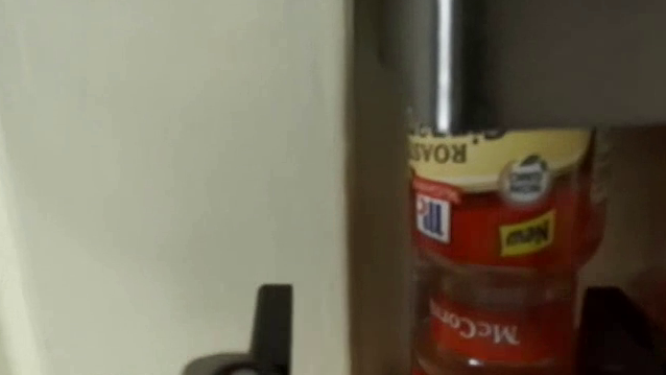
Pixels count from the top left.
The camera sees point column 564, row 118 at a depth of 117 mm.
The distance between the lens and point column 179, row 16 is 170 mm.
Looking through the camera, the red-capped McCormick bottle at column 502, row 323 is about 170 mm away.
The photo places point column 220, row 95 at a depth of 177 mm.
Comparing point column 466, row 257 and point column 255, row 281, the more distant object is point column 255, row 281.
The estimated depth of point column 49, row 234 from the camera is 189 mm.
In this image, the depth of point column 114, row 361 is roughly 202 mm.
